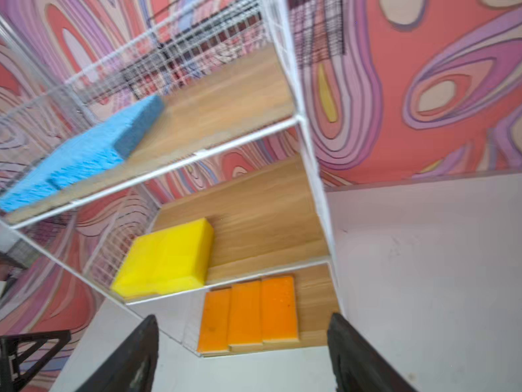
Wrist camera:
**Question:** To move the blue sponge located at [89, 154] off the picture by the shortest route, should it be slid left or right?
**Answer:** left

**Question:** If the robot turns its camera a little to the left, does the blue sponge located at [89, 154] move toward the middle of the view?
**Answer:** yes

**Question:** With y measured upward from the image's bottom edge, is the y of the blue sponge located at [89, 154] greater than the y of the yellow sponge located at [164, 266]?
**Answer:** yes

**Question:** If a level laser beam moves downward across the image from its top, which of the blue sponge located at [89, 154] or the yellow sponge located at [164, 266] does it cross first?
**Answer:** the blue sponge

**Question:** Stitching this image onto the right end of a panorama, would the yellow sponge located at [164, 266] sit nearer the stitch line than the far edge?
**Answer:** yes

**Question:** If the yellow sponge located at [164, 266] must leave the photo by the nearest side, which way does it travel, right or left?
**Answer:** left

